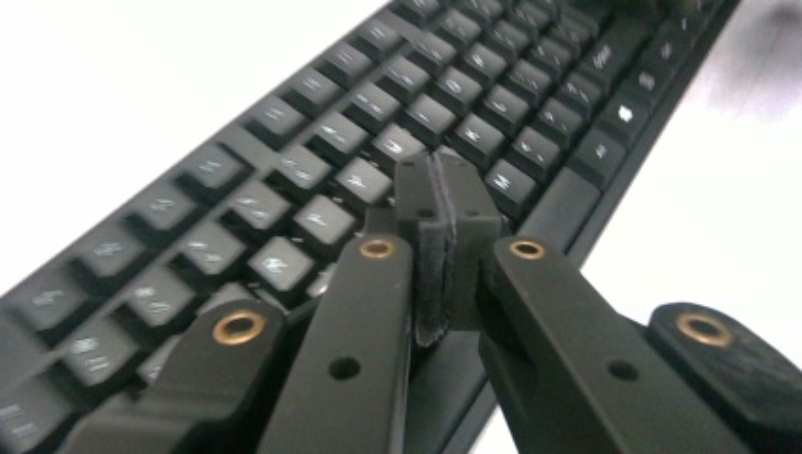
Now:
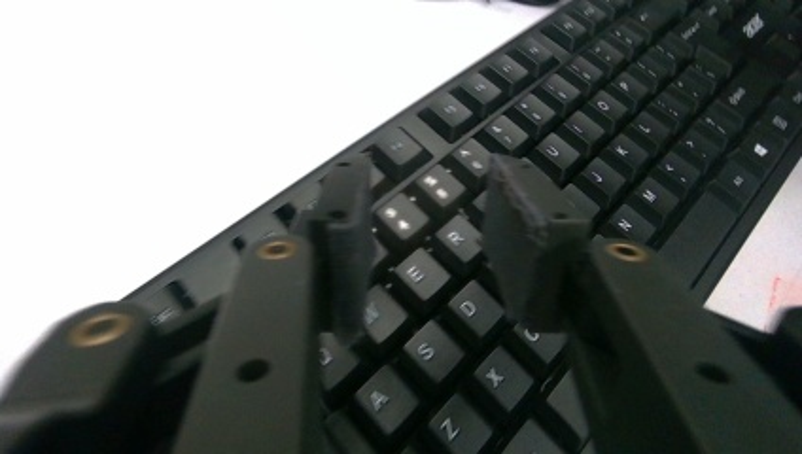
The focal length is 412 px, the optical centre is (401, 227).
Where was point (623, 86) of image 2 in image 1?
[477, 61]
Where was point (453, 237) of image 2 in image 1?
[274, 263]
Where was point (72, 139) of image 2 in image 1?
out of view
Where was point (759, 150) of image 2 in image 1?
[624, 114]
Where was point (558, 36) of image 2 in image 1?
[409, 15]
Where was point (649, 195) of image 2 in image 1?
[503, 181]
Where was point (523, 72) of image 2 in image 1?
[363, 61]
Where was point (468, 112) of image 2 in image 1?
[298, 115]
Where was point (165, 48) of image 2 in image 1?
out of view
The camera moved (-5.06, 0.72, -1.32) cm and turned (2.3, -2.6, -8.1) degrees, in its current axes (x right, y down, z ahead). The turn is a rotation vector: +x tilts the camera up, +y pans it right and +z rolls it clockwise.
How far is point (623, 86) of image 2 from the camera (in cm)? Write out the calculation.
Same point in image 1: (477, 61)
Lens distortion: small
Corrected for the turn = (477, 61) rotated by (-2.3, 2.6, 8.1) degrees = (517, 92)
Parallax in x = 517 - 623 = -106 px
Pixels from centre = 517 - 401 = 116 px
Depth = (focal length * move right - pixels from centre * move ahead) / parallax = (412 * (-5.06) - 116 * (-1.32)) / (-106) = (-2084.72 - (-153.12)) / (-106) = -1931.6 / (-106) = 18.2 cm
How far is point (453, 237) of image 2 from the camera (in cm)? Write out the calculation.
Same point in image 1: (274, 263)
Lens distortion: small
Corrected for the turn = (274, 263) rotated by (-2.3, 2.6, 8.1) degrees = (289, 262)
Parallax in x = 289 - 453 = -164 px
Pixels from centre = 289 - 401 = -112 px
Depth = (focal length * move right - pixels from centre * move ahead) / parallax = (412 * (-5.06) - (-112) * (-1.32)) / (-164) = (-2084.72 - 147.84) / (-164) = -2232.56 / (-164) = 13.6 cm
